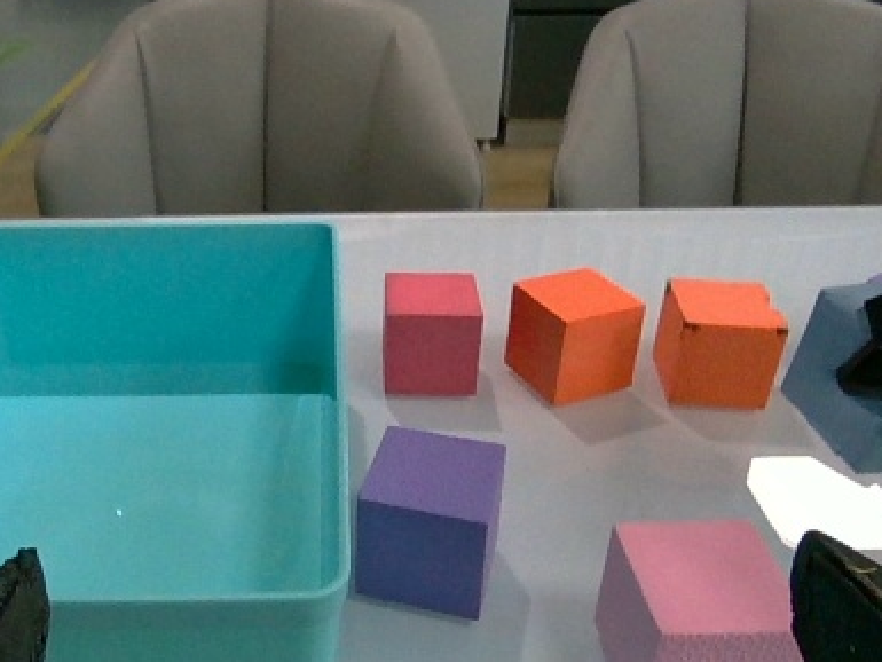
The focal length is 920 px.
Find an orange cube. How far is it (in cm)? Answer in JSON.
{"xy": [573, 335], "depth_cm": 54.3}
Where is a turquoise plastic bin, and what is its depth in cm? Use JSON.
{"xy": [111, 399], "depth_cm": 57.8}
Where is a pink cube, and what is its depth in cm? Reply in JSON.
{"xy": [702, 651], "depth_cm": 33.5}
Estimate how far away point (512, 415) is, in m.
0.564
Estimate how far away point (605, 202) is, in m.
0.972
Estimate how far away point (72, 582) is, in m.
0.441
